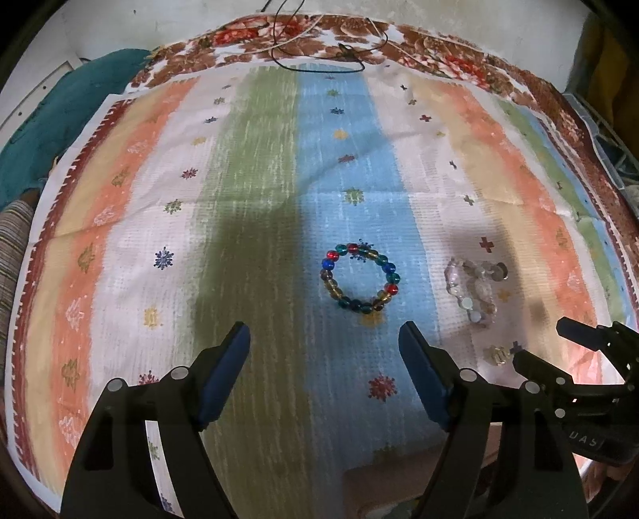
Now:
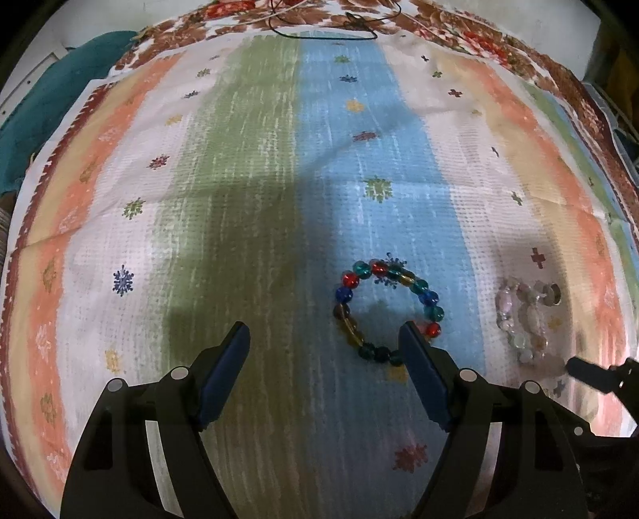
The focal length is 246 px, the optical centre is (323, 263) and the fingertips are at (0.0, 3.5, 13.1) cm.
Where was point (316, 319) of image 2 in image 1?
[310, 281]
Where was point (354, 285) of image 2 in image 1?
[335, 259]
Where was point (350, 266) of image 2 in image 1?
[333, 247]
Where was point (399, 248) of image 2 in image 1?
[367, 235]
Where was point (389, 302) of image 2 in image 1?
[361, 271]
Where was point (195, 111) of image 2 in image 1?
[217, 135]
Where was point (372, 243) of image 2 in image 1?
[349, 232]
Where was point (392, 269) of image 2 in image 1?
[362, 248]
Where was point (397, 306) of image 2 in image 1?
[366, 273]
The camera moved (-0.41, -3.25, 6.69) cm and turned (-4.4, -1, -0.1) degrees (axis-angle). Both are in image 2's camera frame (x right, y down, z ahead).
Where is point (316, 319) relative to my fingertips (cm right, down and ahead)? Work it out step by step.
Same point in image 1: (310, 281)
Lens distortion: small
Without the rotation = (310, 281) rotated by (4.4, 1, 0.1) degrees = (314, 262)
Shift in y = 262 - 319 = -57 px
Pixels from centre = 262 - 263 = -1 px
Depth = (focal length * move down - pixels from centre * move ahead) / shift = (246 * (-3.25) - (-1) * 6.69) / (-57) = (-799.5 - (-6.69)) / (-57) = -792.81 / (-57) = 13.9 cm
Right of the camera = (x - centre x) * depth / focal length = (316 - 323) * 13.9 / 246 = -0.4 cm
Down from the camera = (y - centre y) * depth / focal length = (319 - 263) * 13.9 / 246 = 3.2 cm
Offset = (right, down, depth) - fingertips = (-0.4, 3.2, 13.9) - (0.0, 3.5, 13.1) = (-0.4, -0.3, 0.8) cm
Would the fingertips close on that exact spot? maybe
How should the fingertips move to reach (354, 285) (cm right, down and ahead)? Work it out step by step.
Same point in image 1: (335, 259)
Lens distortion: small
Without the rotation = (335, 259) rotated by (4.4, 1, 0.1) degrees = (339, 240)
Shift in y = 240 - 285 = -45 px
Pixels from centre = 240 - 263 = -23 px
Depth = (focal length * move down - pixels from centre * move ahead) / shift = (246 * (-3.25) - (-23) * 6.69) / (-45) = (-799.5 - (-153.87)) / (-45) = -645.63 / (-45) = 14.3 cm
Right of the camera = (x - centre x) * depth / focal length = (354 - 323) * 14.3 / 246 = 1.8 cm
Down from the camera = (y - centre y) * depth / focal length = (285 - 263) * 14.3 / 246 = 1.3 cm
Offset = (right, down, depth) - fingertips = (1.8, 1.3, 14.3) - (0.0, 3.5, 13.1) = (1.8, -2.2, 1.2) cm
Would the fingertips close on that exact spot? no
